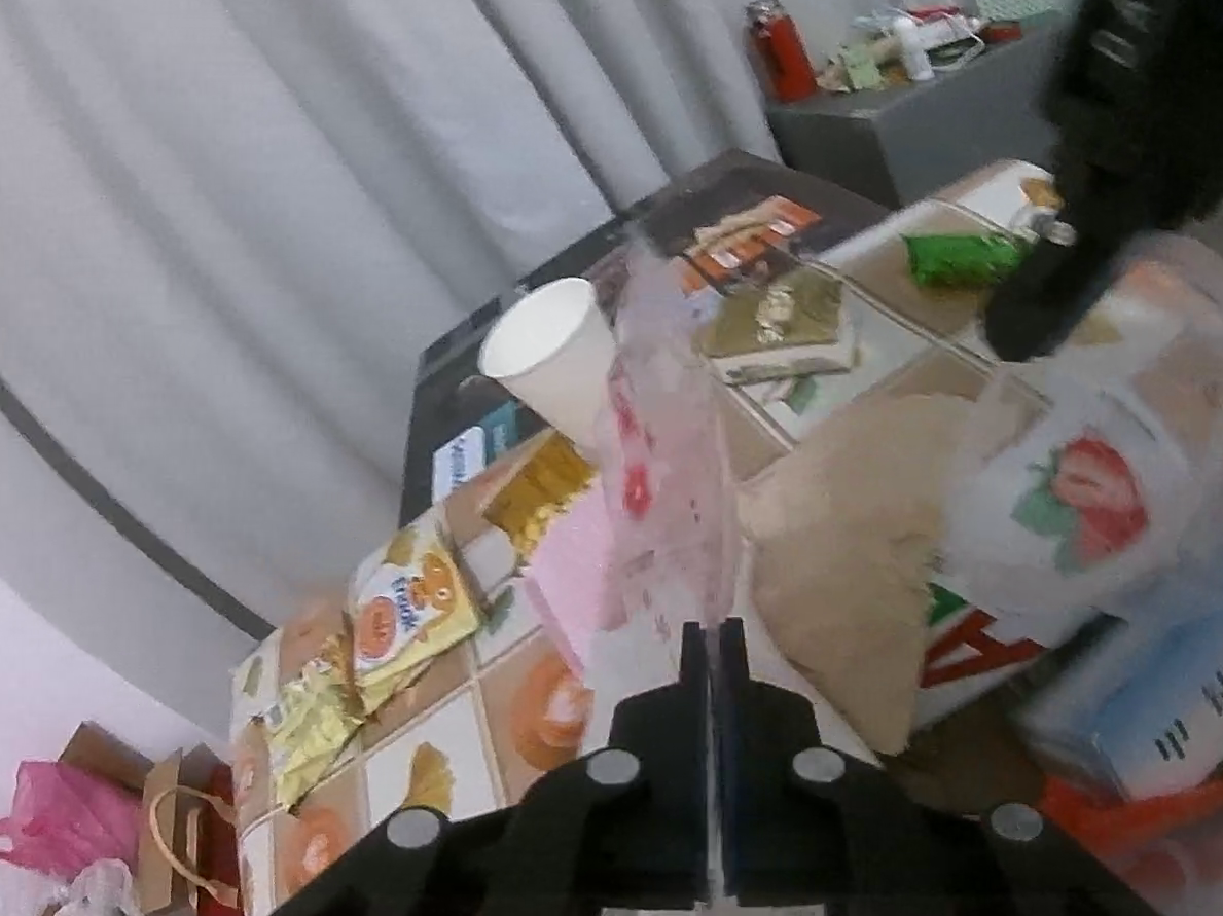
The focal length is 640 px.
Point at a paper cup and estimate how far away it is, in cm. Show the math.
Pixel: (547, 349)
Opposite edges: (529, 406), (601, 312)
Span in pixels = sqrt((601 - 529)**2 + (406 - 312)**2) = 118 px
Physical span ~ 6.5 cm
Depth = focal length * physical span / span in pixels = 640 * 6.5 / 118 = 35.3 cm
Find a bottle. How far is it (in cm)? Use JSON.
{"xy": [913, 52], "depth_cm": 74.7}
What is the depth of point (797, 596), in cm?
18.3
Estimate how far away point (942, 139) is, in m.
0.804
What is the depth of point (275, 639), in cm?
44.2
